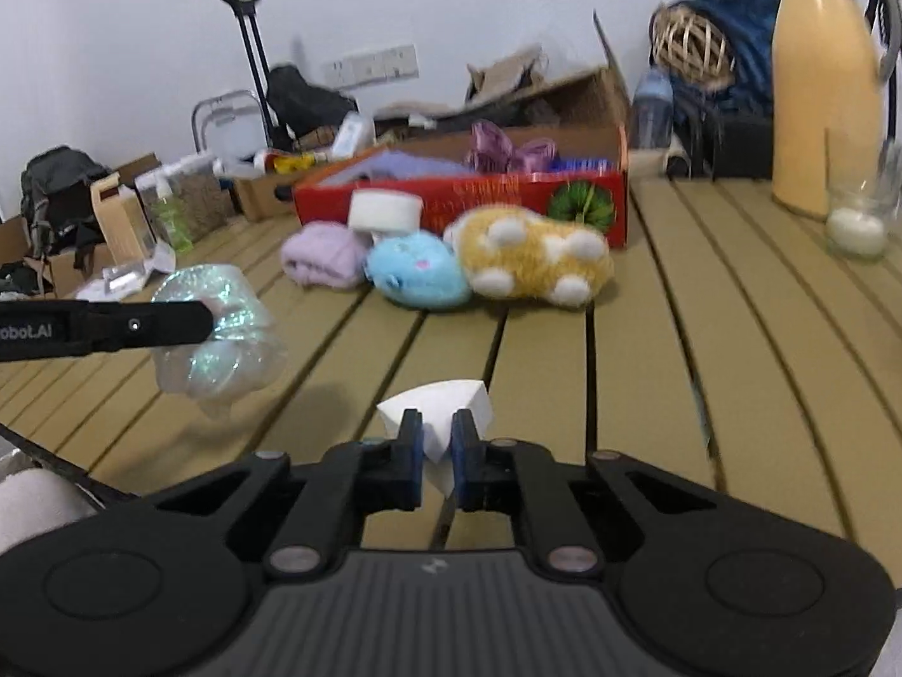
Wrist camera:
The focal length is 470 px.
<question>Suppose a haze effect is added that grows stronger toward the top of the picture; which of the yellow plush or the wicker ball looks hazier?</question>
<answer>The wicker ball</answer>
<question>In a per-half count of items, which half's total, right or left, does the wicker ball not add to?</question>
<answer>Left</answer>
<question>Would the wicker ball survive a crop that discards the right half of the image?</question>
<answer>No</answer>
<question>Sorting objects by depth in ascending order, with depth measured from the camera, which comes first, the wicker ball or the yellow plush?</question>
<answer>The yellow plush</answer>
